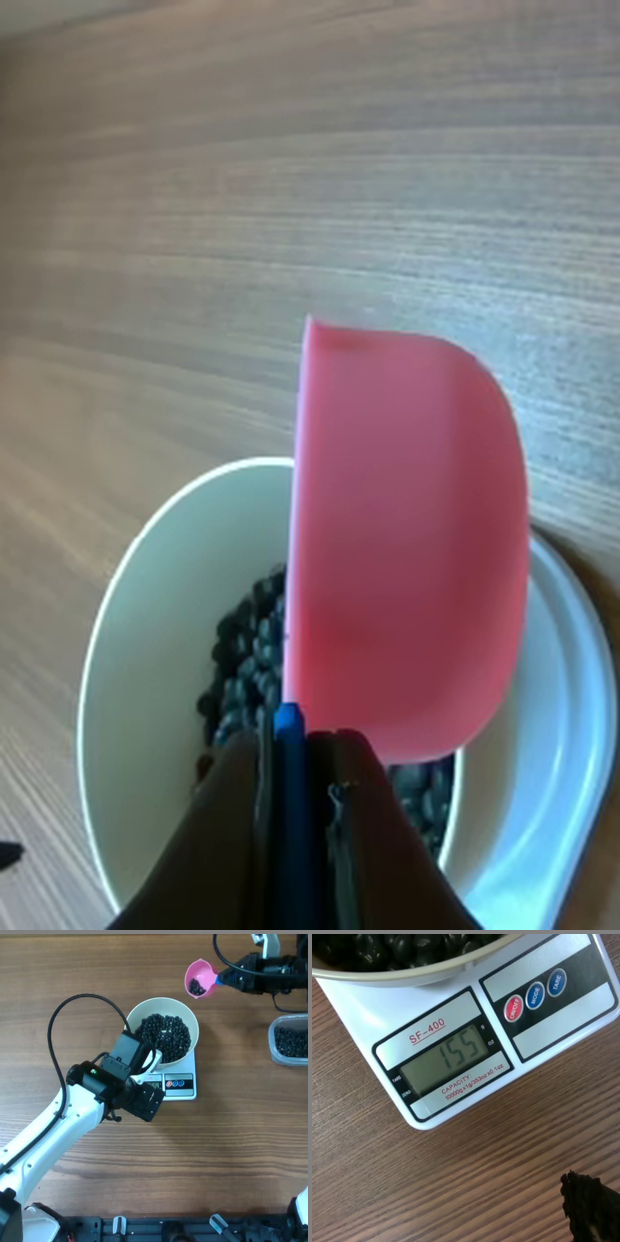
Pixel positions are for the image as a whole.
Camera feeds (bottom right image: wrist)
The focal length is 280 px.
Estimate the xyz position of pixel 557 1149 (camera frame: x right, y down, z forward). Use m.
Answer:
(0.062, 0.042, 0.197)

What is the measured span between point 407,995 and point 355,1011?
0.100 feet

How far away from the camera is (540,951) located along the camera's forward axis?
160mm

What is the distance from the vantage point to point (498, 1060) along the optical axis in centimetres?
16.9

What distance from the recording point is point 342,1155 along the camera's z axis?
18.4 cm

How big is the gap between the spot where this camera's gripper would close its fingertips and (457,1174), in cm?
10.1

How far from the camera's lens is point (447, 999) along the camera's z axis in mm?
158

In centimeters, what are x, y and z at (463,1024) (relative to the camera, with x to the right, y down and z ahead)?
(-0.2, -3.7, 16.2)

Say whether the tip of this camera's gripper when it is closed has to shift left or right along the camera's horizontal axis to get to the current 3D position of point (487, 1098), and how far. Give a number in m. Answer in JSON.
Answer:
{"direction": "right", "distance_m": 0.023}

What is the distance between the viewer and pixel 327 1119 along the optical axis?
0.18 m

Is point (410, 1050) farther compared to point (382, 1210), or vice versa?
point (382, 1210)

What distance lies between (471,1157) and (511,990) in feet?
0.36

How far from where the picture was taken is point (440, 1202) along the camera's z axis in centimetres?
19.3

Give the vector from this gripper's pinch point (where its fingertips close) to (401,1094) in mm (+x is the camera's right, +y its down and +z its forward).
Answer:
(-30, -30, 70)

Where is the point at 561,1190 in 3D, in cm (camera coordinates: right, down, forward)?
(6.6, 7.2, 19.9)

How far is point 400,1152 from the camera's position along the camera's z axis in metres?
0.19

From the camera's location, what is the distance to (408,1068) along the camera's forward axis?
0.16m

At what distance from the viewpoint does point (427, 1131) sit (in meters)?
0.19

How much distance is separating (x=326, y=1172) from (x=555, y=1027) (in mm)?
178

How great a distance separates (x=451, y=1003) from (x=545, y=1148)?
0.12m

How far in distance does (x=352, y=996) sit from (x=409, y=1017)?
0.110 feet

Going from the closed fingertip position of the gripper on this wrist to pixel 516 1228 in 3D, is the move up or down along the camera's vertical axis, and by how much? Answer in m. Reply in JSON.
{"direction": "down", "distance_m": 0.066}

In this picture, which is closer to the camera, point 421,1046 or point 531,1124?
point 421,1046

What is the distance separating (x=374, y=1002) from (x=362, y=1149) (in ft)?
0.32
